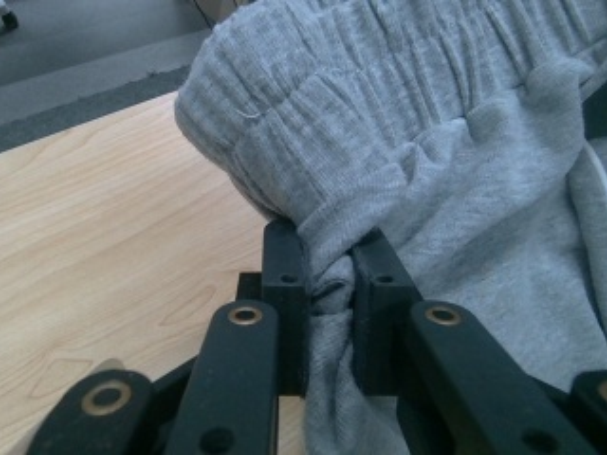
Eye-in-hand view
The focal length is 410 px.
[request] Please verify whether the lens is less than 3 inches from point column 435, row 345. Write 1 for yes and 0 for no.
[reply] 1
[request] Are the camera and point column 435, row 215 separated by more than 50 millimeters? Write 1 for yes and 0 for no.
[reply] 1
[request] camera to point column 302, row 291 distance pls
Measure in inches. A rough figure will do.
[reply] 3
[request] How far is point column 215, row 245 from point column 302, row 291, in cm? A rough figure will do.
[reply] 19
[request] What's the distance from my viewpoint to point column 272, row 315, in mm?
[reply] 71
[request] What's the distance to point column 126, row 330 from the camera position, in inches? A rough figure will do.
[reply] 8
